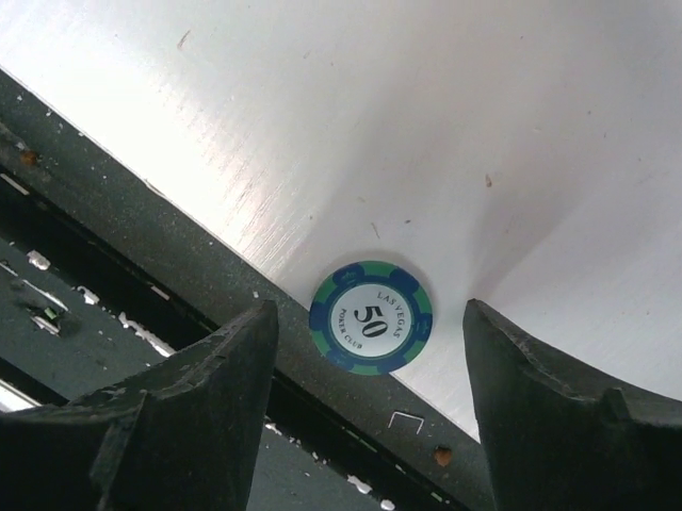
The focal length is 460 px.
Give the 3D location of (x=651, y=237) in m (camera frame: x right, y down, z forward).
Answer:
(0.099, -0.006, 0.138)

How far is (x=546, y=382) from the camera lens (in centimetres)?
7.9

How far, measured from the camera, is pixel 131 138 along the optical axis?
139mm

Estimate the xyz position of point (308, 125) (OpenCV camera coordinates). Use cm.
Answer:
(-0.9, -3.8, 13.4)

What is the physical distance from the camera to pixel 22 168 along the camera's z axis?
16.1 centimetres

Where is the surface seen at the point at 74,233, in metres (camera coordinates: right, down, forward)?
(-0.092, -0.008, 0.166)

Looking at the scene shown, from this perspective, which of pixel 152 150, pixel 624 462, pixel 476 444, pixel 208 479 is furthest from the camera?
pixel 476 444

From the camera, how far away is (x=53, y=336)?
0.523 feet

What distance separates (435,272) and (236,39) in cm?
8.9

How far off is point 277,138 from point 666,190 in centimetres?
11.9

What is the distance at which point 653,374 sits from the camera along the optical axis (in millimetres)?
153

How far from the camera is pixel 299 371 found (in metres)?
0.18

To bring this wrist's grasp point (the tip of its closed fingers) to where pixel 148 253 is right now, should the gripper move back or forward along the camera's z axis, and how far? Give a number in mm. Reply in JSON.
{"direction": "forward", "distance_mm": 19}

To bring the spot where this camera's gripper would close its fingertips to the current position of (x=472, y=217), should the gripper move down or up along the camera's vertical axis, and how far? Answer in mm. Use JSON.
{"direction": "up", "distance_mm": 29}

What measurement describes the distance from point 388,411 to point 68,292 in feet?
0.40

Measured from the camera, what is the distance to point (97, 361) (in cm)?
16.1

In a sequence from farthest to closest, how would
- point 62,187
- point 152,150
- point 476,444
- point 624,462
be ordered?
point 476,444
point 62,187
point 152,150
point 624,462

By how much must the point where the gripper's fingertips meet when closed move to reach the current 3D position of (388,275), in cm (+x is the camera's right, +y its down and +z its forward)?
(0.5, -1.1, -0.3)

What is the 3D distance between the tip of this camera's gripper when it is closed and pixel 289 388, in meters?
0.06

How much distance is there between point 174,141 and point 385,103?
62 millimetres

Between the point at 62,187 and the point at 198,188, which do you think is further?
the point at 62,187

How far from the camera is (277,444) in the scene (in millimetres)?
168

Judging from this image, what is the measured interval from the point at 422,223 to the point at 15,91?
0.14 m

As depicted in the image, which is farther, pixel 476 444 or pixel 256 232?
pixel 476 444

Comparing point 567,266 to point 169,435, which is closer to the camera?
point 169,435

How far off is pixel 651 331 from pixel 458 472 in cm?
9.6

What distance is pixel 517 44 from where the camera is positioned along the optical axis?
123 mm
